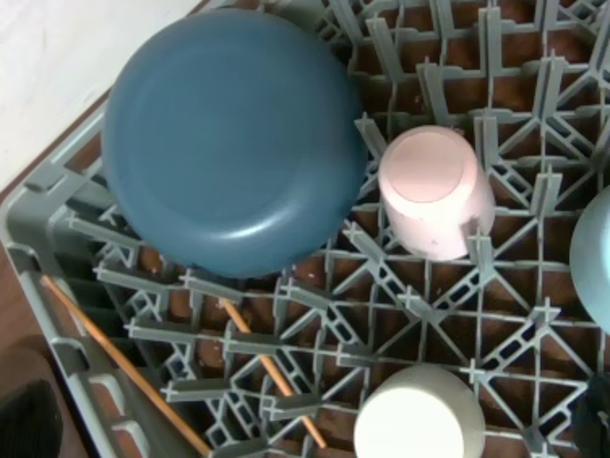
[request] distance camera the blue bowl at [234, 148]
[reply] The camera sees the blue bowl at a depth of 35.1 centimetres.
[request] What lateral offset separates the blue bowl from the gripper's fingertips?
[reply] The left-right offset of the blue bowl with respect to the end effector is 5.2 centimetres left.
[request] left or right to line up w/ the white cup at [420, 418]?
[reply] Relative to my fingers, the white cup at [420, 418] is on my right.
[request] Is the white cup at [420, 418] still farther away than 7 centimetres along the line the tool tip is pointing? (Y/N)
[reply] Y
